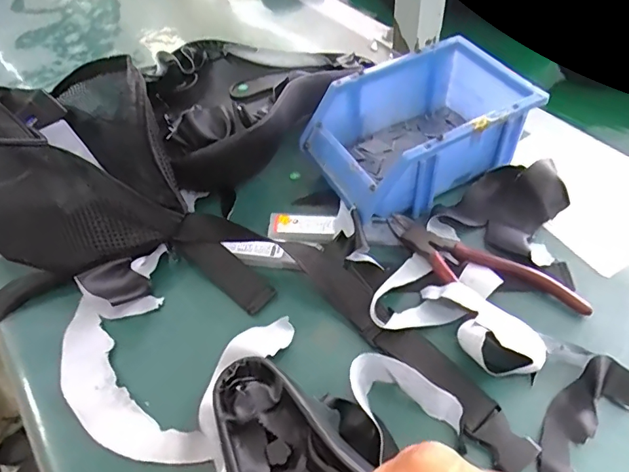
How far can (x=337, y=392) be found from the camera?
321 mm

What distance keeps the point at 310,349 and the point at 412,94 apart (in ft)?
0.914

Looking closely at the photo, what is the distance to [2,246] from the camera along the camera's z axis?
0.381 meters

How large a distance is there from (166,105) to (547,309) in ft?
1.310

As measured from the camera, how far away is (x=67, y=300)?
385mm

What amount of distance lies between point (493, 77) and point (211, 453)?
0.396 meters

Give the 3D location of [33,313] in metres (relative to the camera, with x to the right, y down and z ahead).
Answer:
(-0.229, 0.063, 0.384)

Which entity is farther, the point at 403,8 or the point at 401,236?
the point at 403,8

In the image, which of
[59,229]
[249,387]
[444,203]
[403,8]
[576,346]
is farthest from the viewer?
[403,8]

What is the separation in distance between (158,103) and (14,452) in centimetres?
50.5

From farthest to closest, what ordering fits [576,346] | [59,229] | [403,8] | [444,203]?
[403,8] → [444,203] → [59,229] → [576,346]

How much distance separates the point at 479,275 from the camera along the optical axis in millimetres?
365

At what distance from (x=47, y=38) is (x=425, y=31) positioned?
562mm

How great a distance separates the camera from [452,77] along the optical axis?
0.481 m

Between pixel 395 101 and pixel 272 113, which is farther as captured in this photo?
pixel 395 101

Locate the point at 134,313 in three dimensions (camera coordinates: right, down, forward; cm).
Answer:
(-14.3, 6.1, 37.5)

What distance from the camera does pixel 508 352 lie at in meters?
0.301

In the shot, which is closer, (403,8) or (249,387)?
(249,387)

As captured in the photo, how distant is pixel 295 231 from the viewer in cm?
40.4

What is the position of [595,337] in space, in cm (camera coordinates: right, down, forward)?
(20.1, 7.3, 33.7)

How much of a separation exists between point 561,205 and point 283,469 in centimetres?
30.8

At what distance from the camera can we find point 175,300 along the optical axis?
1.233 ft

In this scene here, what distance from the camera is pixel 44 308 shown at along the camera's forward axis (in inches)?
15.18
